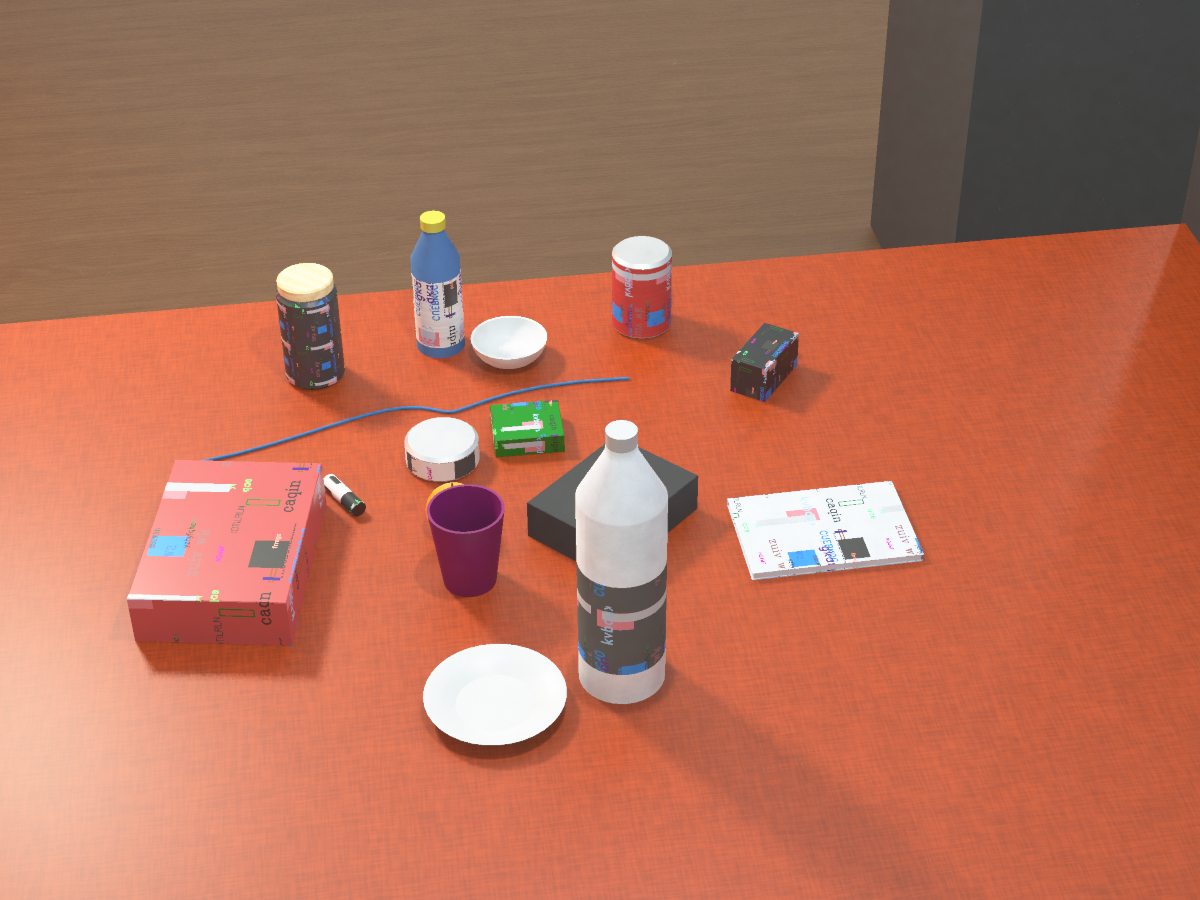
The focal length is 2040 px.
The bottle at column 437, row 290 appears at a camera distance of 8.1 feet.
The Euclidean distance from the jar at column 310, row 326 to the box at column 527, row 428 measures 0.9 feet.
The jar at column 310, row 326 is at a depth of 7.9 feet.
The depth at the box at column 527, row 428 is 7.7 feet.
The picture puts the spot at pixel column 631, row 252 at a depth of 8.2 feet.
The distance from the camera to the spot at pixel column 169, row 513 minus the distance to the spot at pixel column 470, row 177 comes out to -6.6 feet.
